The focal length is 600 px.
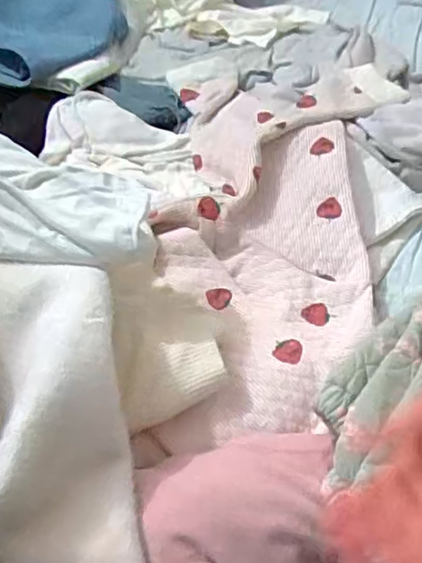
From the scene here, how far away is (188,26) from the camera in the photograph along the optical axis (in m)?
1.079

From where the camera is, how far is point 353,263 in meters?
0.752

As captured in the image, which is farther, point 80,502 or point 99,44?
point 99,44

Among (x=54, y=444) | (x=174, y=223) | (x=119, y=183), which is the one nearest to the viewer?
(x=54, y=444)

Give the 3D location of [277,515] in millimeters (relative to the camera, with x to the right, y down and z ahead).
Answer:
(57, 200, 504)

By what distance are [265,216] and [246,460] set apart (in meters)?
0.331

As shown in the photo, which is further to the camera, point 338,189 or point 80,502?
point 338,189

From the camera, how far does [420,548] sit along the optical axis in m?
0.362

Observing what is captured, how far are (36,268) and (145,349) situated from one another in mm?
135

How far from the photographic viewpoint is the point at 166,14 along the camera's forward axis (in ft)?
3.586

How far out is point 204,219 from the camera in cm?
74.5

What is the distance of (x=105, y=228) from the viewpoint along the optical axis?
22.67 inches

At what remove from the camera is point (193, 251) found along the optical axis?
29.15 inches

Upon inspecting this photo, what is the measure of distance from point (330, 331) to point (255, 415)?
146mm

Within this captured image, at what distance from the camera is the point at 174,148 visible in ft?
2.879

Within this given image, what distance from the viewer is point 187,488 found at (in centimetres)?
51.5

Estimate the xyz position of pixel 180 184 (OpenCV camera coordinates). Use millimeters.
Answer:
(-42, -134, 854)

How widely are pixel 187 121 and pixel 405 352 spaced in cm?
51.6

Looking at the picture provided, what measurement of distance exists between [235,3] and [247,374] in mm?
748

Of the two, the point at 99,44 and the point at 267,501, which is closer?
the point at 267,501

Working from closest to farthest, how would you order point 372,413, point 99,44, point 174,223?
1. point 372,413
2. point 174,223
3. point 99,44

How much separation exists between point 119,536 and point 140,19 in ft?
2.866

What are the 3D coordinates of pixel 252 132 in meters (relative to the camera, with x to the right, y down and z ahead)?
(0.055, -0.194, 0.807)
